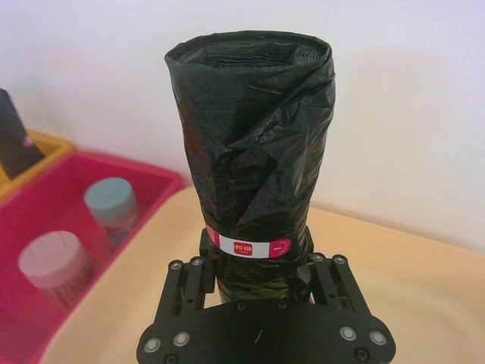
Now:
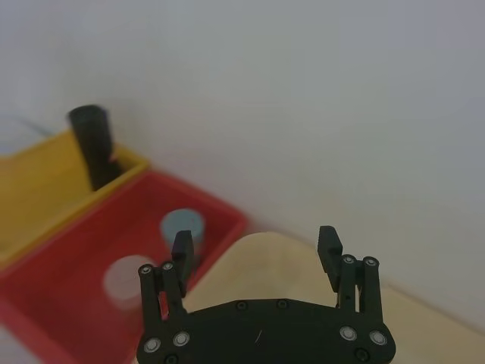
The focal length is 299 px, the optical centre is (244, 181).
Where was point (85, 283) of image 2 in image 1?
[14, 278]
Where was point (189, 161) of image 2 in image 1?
[112, 132]
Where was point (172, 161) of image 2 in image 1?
[96, 136]
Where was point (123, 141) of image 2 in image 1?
[43, 127]
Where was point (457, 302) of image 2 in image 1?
[395, 213]
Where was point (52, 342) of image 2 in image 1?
out of view
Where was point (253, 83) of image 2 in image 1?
[146, 22]
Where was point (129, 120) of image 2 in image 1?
[41, 100]
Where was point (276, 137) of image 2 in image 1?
hidden
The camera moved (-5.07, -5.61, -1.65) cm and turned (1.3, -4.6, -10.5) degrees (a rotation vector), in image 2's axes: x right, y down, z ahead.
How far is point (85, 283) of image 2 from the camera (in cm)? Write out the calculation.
Same point in image 1: (14, 278)
Lens distortion: small
Without the rotation = (14, 278) rotated by (-1.3, 4.6, 10.5) degrees = (35, 240)
Shift in x = 35 - 85 = -50 px
Pixels from centre = 35 - 244 = -209 px
Depth = (focal length * move right - pixels from centre * move ahead) / shift = (299 * (-5.07) - (-209) * (-1.65)) / (-50) = (-1515.93 - 344.85) / (-50) = -1860.78 / (-50) = 37.2 cm
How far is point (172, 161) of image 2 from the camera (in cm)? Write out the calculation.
Same point in image 1: (96, 136)
Lens distortion: small
Without the rotation = (96, 136) rotated by (-1.3, 4.6, 10.5) degrees = (135, 121)
Shift in y = 121 - 161 = -40 px
Pixels from centre = 121 - 181 = -60 px
Depth = (focal length * move down - pixels from centre * move ahead) / shift = (299 * (-5.61) - (-60) * (-1.65)) / (-40) = (-1677.39 - 99) / (-40) = -1776.39 / (-40) = 44.4 cm
